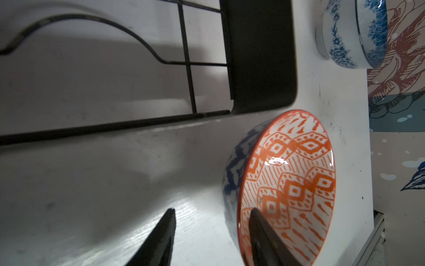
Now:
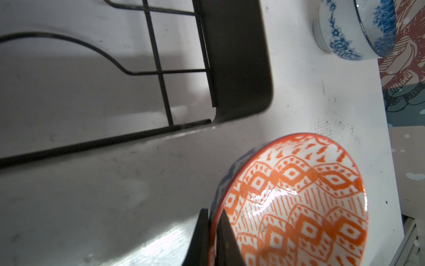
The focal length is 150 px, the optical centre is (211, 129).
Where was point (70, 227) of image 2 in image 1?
[98, 200]
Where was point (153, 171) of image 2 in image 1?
[171, 155]
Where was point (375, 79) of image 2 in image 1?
[364, 87]
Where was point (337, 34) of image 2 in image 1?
[338, 42]
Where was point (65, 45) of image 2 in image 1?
[101, 28]
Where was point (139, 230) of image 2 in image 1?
[157, 207]
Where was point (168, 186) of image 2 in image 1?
[183, 169]
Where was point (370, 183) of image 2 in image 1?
[350, 180]
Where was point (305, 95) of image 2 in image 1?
[304, 96]
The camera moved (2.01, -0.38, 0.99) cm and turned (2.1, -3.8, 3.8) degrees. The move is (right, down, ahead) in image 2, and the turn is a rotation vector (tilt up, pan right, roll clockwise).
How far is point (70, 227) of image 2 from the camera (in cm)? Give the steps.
Match in image 1: (98, 200)
Lens distortion: small, but non-square pixels can throw off triangulation
Depth by eye: about 8.8 cm
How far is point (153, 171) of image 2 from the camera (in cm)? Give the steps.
Match in image 1: (171, 155)
Lens distortion: small
With the camera's turn undone = (171, 155) rotated by (-2.1, 3.8, -3.8) degrees = (183, 163)
Parallax in x = 183 - 153 = 30 px
Pixels from centre = 183 - 211 = -28 px
Depth = (focal length * move right - pixels from centre * move ahead) / parallax = (150 * 2.01 - (-28) * 0.99) / 30 = (301.5 - (-27.72)) / 30 = 329.22 / 30 = 11.0 cm
